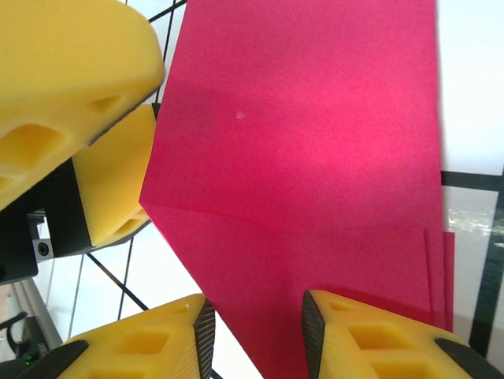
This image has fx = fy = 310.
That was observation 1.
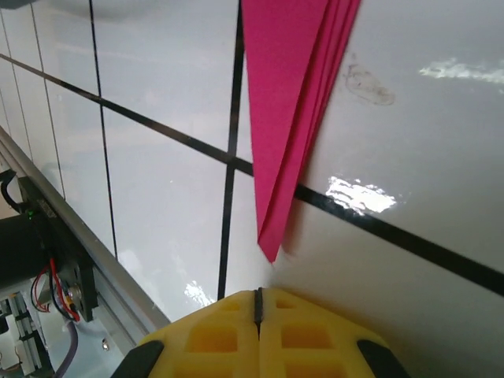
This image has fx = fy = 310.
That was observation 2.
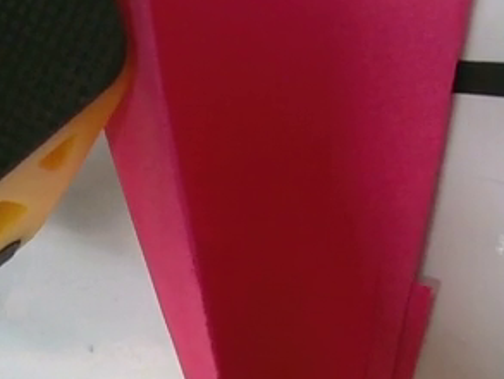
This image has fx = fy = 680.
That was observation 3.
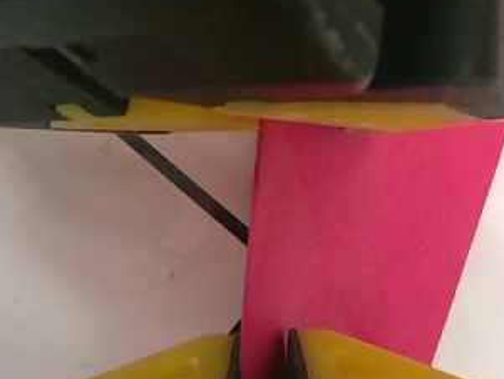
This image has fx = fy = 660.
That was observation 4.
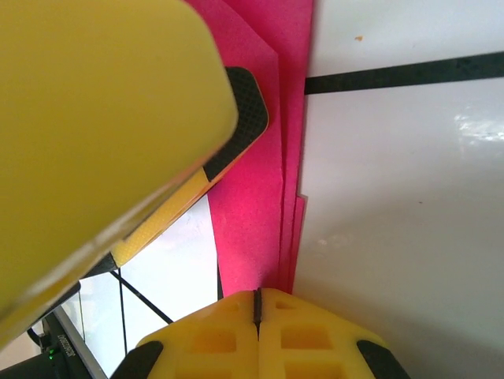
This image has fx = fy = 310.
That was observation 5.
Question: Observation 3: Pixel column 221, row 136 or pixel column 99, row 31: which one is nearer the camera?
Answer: pixel column 99, row 31

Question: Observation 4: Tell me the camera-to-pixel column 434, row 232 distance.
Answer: 164mm

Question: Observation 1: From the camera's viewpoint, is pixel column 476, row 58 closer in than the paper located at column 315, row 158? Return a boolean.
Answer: true

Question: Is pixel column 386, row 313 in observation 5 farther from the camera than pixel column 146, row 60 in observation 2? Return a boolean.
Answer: false

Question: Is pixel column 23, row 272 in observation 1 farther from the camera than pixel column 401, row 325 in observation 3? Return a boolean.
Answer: true

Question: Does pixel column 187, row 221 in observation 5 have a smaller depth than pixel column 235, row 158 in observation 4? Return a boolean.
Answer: true

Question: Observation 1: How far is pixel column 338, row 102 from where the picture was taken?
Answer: 107mm

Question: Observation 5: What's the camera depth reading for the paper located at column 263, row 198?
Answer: 89mm

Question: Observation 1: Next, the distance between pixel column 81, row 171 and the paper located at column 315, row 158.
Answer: 88mm

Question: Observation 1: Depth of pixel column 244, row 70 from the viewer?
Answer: 141mm

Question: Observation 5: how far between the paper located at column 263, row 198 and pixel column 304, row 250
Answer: 19mm

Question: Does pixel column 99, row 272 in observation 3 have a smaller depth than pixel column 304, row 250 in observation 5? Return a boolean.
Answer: false

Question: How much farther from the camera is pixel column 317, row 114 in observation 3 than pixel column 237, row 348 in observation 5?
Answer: 30mm

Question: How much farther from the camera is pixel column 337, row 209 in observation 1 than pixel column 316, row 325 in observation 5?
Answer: 33mm

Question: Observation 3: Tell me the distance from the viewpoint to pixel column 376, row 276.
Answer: 87mm

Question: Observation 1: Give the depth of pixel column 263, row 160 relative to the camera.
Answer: 123mm

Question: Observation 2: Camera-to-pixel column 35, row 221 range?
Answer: 287mm

